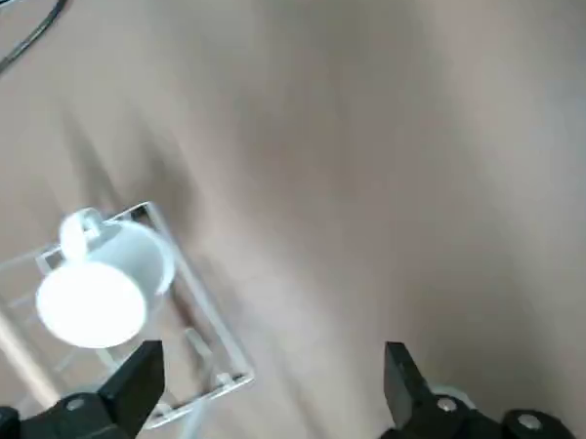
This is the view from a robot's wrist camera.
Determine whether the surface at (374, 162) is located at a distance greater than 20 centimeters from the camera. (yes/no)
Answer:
Yes.
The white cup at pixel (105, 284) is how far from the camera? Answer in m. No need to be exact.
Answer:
0.25 meters.
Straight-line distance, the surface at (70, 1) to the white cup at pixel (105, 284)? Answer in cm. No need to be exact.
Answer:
30 centimeters.
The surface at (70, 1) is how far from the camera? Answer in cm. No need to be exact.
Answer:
37 centimeters.
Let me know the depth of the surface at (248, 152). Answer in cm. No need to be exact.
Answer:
39 centimeters.
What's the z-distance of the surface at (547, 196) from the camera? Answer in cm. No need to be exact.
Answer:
40 centimeters.
